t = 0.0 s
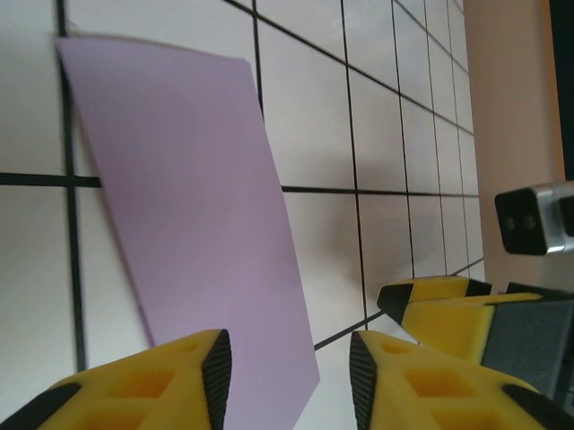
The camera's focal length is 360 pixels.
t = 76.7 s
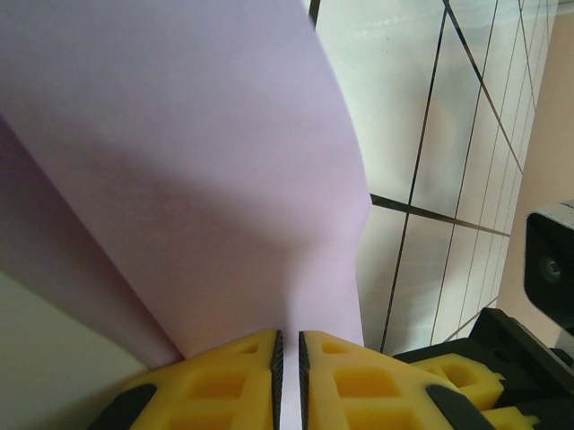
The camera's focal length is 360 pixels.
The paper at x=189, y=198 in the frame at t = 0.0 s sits 16.1 cm from the camera.
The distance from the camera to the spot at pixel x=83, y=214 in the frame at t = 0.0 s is 12.7 cm.
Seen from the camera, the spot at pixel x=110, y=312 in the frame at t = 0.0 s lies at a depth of 13.2 cm.
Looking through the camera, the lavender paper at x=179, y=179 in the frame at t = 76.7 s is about 6.6 cm away.
